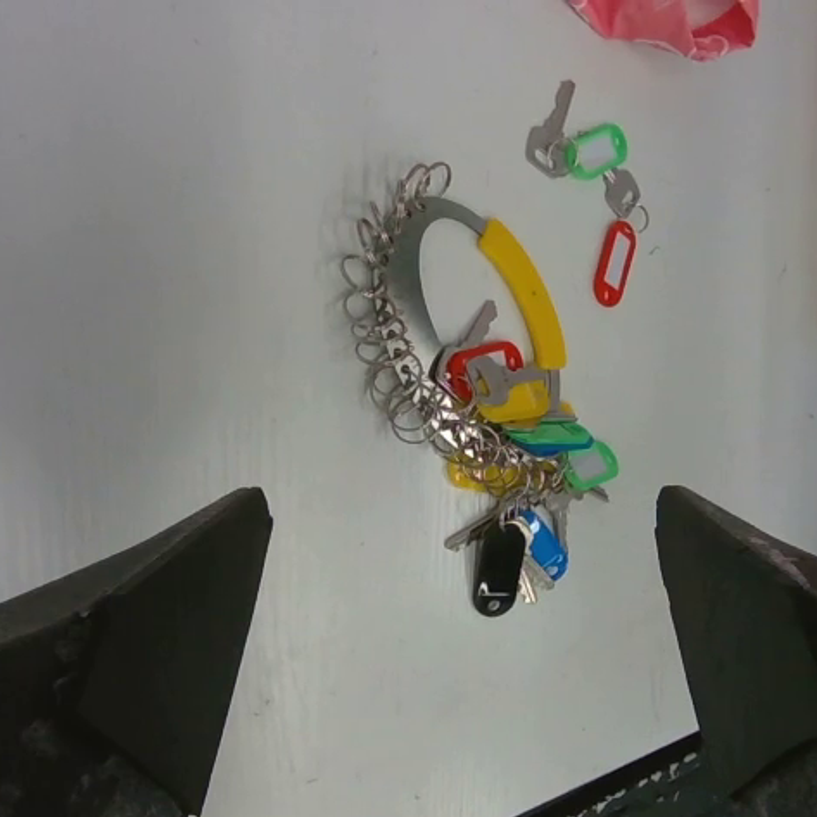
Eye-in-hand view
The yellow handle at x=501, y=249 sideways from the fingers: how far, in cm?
2.0cm to the right
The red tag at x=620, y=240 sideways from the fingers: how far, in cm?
8.8cm to the right
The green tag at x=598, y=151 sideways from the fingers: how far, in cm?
7.3cm to the right
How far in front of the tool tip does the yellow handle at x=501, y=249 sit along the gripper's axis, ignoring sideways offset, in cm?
18.3cm
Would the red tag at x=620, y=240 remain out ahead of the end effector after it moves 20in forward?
No
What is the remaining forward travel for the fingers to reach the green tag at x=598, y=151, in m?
0.251m
